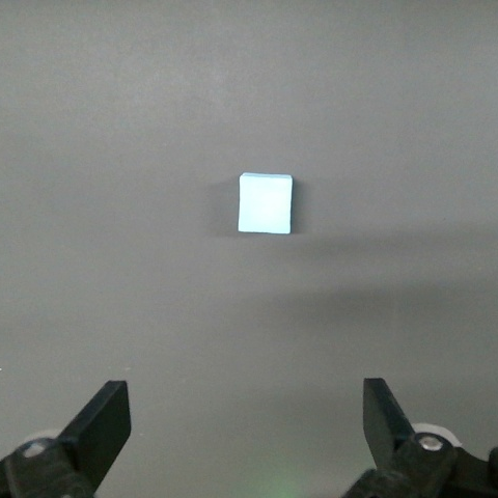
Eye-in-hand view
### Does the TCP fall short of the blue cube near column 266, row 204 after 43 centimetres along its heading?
no

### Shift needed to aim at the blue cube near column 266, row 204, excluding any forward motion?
right 0.2 centimetres and up 9.1 centimetres

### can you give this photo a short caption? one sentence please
a pale block sits on a plain grey surface in front of an open black gripper.

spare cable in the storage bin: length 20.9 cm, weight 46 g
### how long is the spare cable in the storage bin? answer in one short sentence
the spare cable is 20.9 cm long.

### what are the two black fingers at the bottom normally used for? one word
gripping

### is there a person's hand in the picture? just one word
no

